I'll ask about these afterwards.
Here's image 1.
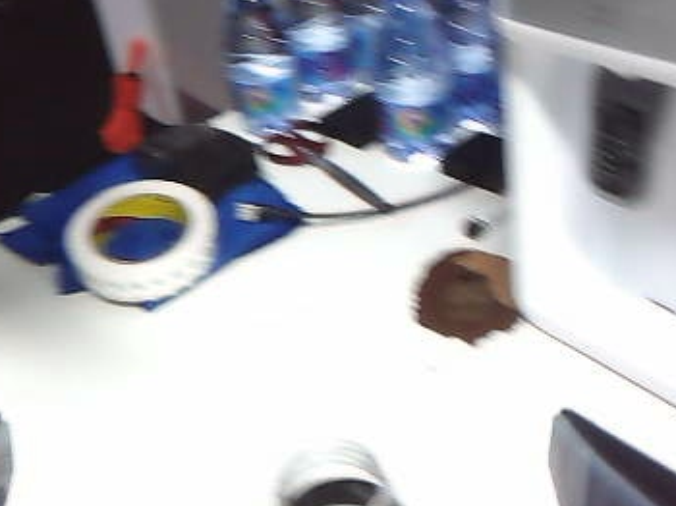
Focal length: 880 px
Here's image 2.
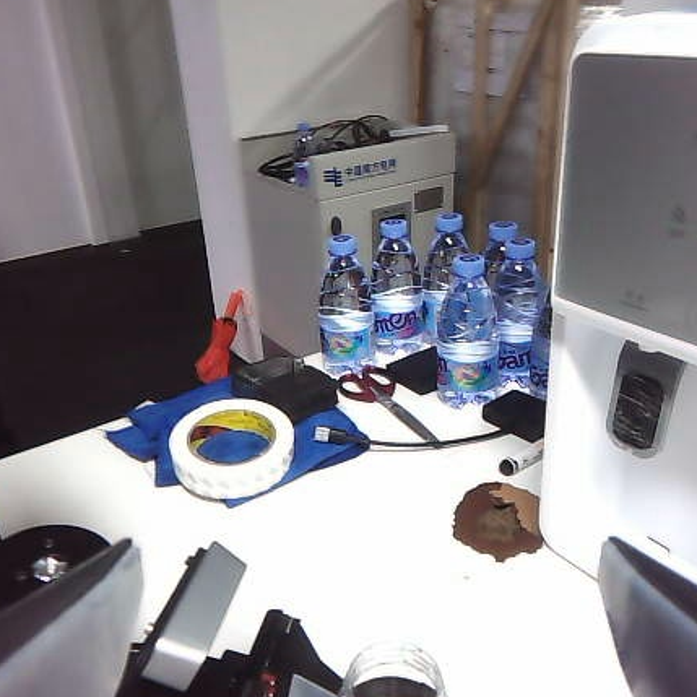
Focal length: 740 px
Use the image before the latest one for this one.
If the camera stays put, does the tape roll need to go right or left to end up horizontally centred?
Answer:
Right.
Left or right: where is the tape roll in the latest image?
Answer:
Left.
